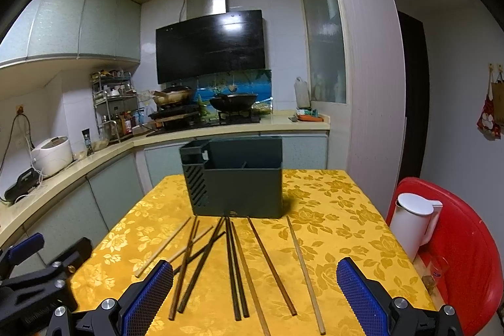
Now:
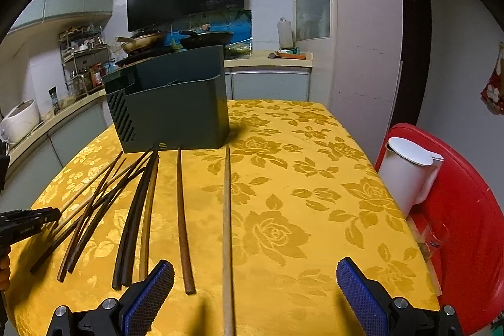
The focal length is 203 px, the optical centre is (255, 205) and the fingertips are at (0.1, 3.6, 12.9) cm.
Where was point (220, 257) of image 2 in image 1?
[307, 293]
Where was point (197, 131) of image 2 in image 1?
[265, 205]
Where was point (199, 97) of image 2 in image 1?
[268, 181]
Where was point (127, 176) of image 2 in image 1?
[212, 238]
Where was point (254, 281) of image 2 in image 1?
[329, 303]
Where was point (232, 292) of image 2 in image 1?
[319, 310]
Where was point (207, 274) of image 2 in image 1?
[302, 302]
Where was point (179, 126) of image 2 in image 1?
[250, 201]
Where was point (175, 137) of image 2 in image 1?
[244, 208]
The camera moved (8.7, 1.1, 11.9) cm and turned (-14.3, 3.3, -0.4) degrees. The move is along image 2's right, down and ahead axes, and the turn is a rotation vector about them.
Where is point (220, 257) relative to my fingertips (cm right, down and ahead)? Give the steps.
In image 1: (307, 293)
Lens distortion: too large to triangulate
Depth ≈ 16.9 cm
Right of the camera ≈ -2.9 cm
Down from the camera ≈ 4.5 cm
Offset = (right, down, depth) - fingertips = (-2.9, 4.5, 16.9) - (0.1, 3.6, 12.9) = (-3.0, 0.9, 4.0) cm
Between the fingers? no
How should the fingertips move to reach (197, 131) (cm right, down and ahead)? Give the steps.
In image 1: (265, 205)
Lens distortion: too large to triangulate
Depth ≈ 28.8 cm
Right of the camera ≈ -8.8 cm
Down from the camera ≈ -11.4 cm
Offset = (right, down, depth) - fingertips = (-8.8, -11.4, 28.8) - (0.1, 3.6, 12.9) = (-8.9, -15.0, 15.9) cm
Between the fingers? no
